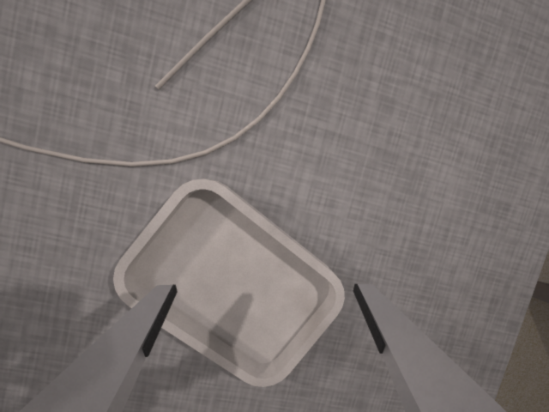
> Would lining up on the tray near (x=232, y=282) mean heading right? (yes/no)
No.
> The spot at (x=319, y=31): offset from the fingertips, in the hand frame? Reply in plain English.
The move is 4.2 cm to the right, 12.4 cm up and 13.5 cm forward.
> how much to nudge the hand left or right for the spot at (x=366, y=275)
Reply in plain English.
Roughly 8.6 cm to the right.
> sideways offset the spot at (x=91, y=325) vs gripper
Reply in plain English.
That's 13.9 cm to the left.
